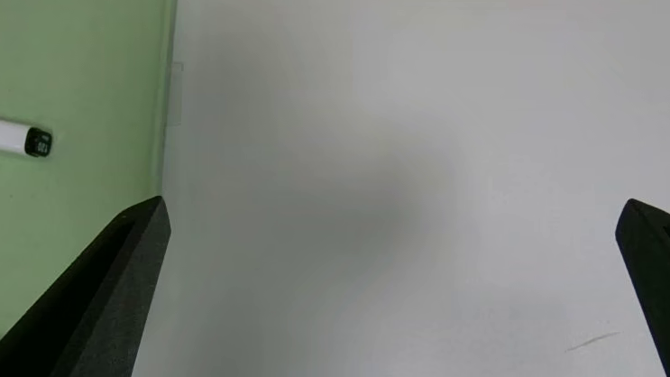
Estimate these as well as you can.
Query: Please tell me the depth of the surface at (x=596, y=4) as seen from the camera.
Result: 28.1 cm
Query: Distance from camera to the surface at (x=98, y=28): does it exceed 20 cm? True or false?
Result: True
Query: Pick the nearer of the surface at (x=650, y=242) and the surface at (x=390, y=52).
Result: The surface at (x=650, y=242)
Query: Need depth of the surface at (x=344, y=324) from the camera.
Result: 26.2 cm
